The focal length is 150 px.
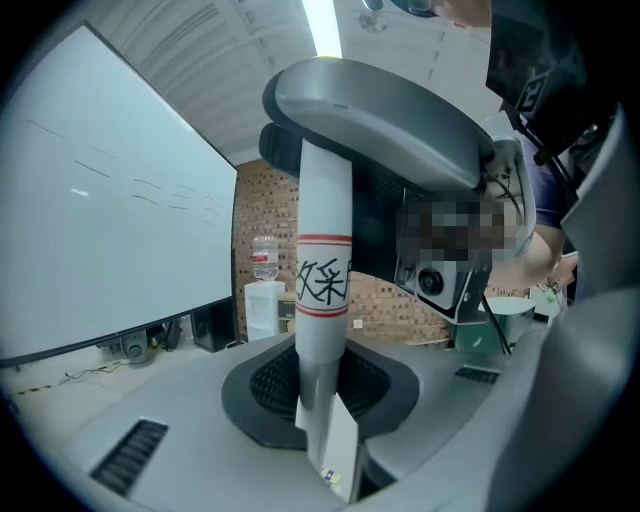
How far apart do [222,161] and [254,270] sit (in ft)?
3.089

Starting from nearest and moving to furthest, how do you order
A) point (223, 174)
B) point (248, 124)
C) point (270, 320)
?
point (223, 174), point (270, 320), point (248, 124)

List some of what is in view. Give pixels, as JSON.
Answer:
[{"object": "paper label", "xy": [325, 282]}, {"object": "pale tubular handle", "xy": [323, 199]}]

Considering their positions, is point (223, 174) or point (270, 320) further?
point (270, 320)

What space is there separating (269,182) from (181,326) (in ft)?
6.842

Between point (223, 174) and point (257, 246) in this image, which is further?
point (257, 246)

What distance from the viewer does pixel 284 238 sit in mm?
1645

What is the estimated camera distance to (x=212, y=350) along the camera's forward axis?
4.306ft

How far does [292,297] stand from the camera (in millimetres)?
1280

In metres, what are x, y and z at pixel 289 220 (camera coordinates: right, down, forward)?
(-0.276, -0.328, 1.645)

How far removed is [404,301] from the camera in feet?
4.454

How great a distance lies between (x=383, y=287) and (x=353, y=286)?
0.999 ft

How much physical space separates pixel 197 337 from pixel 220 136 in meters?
2.742

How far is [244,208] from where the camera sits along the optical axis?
1776mm

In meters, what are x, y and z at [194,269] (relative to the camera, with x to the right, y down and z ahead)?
(-0.564, 0.093, 0.599)

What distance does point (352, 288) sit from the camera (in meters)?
1.472

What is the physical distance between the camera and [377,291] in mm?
1421

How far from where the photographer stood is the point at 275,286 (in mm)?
1321
